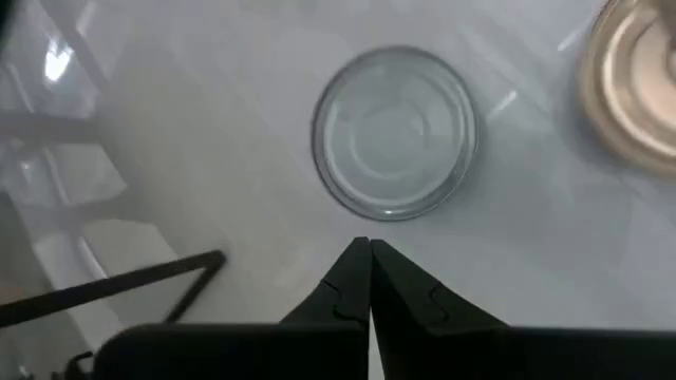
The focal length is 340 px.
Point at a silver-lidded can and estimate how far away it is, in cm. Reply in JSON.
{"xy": [393, 133], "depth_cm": 16.9}
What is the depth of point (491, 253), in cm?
18.3
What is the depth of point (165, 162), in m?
0.296
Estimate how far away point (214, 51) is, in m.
0.260
